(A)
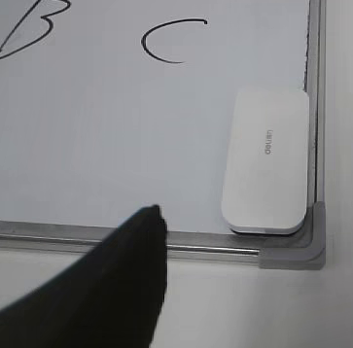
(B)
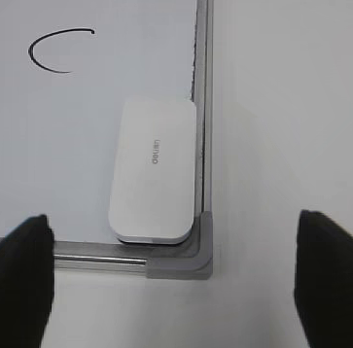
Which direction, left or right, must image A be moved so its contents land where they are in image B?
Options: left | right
left

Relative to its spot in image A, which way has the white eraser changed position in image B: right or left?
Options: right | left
left

